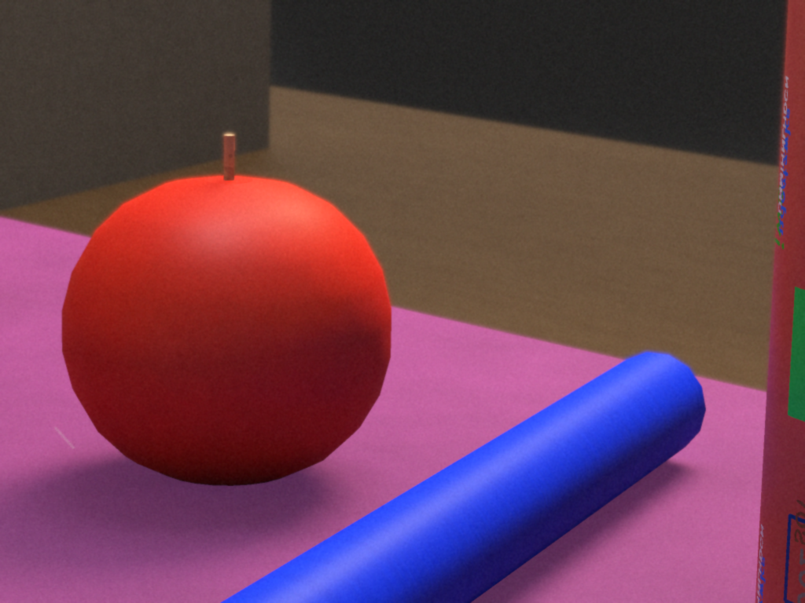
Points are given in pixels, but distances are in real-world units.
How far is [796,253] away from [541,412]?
10.7cm

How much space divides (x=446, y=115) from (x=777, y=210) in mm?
6039

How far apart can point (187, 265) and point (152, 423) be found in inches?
1.40

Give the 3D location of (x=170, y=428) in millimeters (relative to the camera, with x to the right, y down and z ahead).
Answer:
(-50, 27, 564)

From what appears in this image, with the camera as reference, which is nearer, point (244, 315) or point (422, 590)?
point (422, 590)

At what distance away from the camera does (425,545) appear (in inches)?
19.01

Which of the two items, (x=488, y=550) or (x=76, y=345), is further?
(x=76, y=345)

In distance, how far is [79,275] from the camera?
577 mm

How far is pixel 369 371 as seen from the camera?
577 millimetres

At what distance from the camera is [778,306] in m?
0.485

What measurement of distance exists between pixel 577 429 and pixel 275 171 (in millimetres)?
5126

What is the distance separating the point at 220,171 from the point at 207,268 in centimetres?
510.9

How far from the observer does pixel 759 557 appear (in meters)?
0.500

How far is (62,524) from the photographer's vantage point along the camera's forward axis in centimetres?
56.2

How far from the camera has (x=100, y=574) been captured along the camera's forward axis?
53.0cm

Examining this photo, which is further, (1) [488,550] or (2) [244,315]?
(2) [244,315]

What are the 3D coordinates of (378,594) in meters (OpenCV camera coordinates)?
(-0.004, 0.052, 0.462)

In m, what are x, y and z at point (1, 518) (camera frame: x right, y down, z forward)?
(-0.087, 0.047, 0.565)

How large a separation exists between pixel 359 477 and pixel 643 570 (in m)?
0.086

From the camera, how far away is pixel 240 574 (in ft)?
1.747

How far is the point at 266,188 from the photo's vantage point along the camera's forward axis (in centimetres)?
58.1
